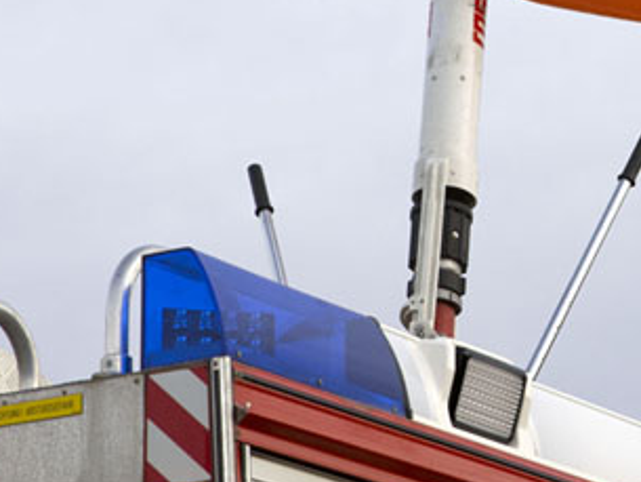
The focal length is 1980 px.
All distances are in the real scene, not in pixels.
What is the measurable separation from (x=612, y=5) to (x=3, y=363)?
14.6 ft

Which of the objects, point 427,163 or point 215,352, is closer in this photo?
point 215,352

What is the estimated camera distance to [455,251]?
10.5m

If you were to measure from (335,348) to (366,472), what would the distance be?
488 mm

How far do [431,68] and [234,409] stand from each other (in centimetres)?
527

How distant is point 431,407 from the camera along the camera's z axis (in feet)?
23.7

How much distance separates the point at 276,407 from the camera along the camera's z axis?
632 centimetres

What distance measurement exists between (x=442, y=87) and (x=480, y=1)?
0.61 m

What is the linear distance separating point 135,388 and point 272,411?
1.43ft

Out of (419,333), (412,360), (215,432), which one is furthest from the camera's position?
(419,333)

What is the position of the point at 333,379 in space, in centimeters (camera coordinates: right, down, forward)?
(4, 48, 685)

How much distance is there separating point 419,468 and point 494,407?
0.69m

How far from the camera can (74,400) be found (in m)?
6.34

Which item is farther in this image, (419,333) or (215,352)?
(419,333)

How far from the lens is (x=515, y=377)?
302 inches

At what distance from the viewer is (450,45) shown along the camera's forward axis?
11.1 meters

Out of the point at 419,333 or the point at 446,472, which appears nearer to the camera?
the point at 446,472

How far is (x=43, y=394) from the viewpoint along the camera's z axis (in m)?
6.42

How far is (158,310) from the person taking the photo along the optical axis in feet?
21.7

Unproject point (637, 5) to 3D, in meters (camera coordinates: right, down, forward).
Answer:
(1.81, -1.34, 11.24)

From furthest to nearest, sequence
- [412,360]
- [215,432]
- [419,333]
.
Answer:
[419,333], [412,360], [215,432]

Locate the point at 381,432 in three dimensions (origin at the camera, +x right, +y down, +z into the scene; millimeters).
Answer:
(209, 653, 6803)

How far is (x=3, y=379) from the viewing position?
8.46m
